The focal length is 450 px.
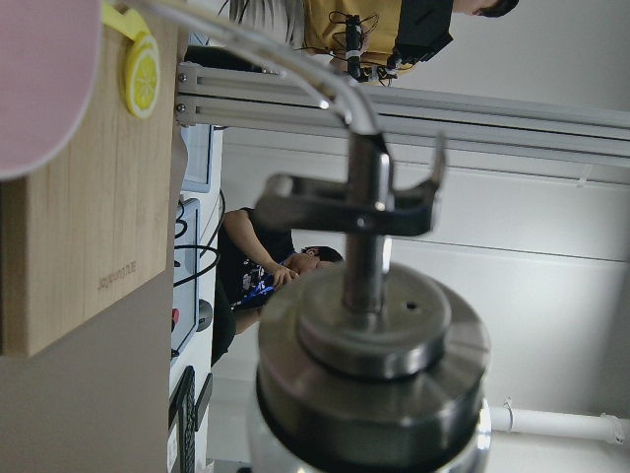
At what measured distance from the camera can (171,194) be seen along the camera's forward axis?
53.3 cm

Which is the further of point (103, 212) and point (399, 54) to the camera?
point (399, 54)

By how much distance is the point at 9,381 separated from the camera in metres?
0.283

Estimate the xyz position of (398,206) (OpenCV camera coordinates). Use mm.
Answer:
(29, -10, 159)

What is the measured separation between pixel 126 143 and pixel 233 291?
1529 mm

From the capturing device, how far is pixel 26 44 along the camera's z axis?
10.4 centimetres

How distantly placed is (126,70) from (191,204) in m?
0.551

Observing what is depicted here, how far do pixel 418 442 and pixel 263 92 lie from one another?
443 millimetres

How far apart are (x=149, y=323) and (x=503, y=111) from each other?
1.530ft

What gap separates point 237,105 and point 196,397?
0.944 metres

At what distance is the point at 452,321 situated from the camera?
0.182 metres

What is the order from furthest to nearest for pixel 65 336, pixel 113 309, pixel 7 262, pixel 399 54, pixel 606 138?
pixel 399 54
pixel 606 138
pixel 113 309
pixel 65 336
pixel 7 262

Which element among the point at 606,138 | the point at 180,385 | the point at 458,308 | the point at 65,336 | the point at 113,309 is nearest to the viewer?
the point at 458,308

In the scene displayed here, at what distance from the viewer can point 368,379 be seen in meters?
0.156

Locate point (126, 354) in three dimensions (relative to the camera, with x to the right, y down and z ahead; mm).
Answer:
(-193, 121, 464)

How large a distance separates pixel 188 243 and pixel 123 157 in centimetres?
54.5

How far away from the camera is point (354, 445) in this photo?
0.149 metres

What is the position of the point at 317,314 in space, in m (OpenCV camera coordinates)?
(0.000, 0.030, 0.171)

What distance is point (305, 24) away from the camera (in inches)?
58.28

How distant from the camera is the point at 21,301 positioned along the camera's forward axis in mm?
267

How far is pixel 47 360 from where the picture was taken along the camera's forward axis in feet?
1.061

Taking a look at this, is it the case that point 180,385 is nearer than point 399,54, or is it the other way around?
point 180,385

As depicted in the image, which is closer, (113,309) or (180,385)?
(113,309)
